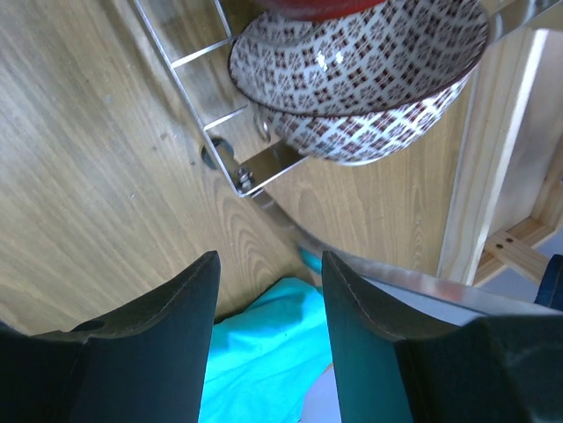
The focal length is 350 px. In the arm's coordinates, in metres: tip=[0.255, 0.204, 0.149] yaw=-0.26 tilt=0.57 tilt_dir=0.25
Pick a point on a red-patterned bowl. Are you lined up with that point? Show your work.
Red-patterned bowl: at (407, 63)
Where the gripper would land: (182, 146)
Gap right in the picture ≈ 0.109 m
Gap up in the picture ≈ 0.060 m
Picture right, in the arm's axes = (cos(yaw), sin(yaw)) = (cos(-0.26), sin(-0.26)) = (0.966, -0.257)
Picture up, in the arm's axes = (-sin(yaw), cos(yaw)) = (0.257, 0.966)
Move = gap right × picture right + gap up × picture up = 0.109 × (0.966, -0.257) + 0.060 × (0.257, 0.966) = (0.121, 0.030) m
Goal = tip + move = (0.255, 0.204) + (0.121, 0.030) = (0.376, 0.234) m
Distance to move = √(0.121² + 0.030²) = 0.125 m
Lined up (within 0.02 m)? 0.125 ≥ 0.02, so no
